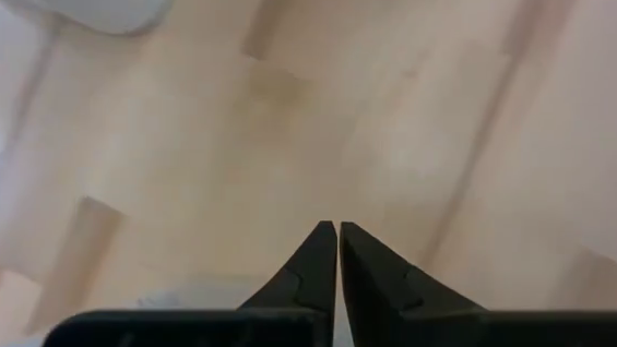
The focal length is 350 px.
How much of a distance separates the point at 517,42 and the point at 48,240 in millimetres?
246

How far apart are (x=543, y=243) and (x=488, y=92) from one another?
7.3 cm

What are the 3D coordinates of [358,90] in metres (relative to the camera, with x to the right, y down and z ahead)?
(0.023, -0.039, 0.165)

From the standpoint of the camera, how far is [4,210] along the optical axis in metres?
0.179

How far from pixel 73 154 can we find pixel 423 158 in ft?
0.563

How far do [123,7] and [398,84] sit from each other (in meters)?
0.134

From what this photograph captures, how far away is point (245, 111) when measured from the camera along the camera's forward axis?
0.555 feet

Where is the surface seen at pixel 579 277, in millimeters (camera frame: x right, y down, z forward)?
(122, 47, 158)

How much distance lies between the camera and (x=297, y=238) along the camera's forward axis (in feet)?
0.550

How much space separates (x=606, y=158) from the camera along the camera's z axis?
15.7 centimetres

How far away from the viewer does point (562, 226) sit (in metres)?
0.159

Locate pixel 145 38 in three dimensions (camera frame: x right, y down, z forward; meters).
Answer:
(-0.080, -0.066, 0.172)

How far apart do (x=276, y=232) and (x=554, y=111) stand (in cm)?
13.8

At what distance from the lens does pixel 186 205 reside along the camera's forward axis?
0.172 metres

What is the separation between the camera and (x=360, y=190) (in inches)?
6.51

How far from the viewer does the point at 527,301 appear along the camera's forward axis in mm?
160

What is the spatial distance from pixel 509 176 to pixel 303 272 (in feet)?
0.426

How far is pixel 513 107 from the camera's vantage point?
16.0cm
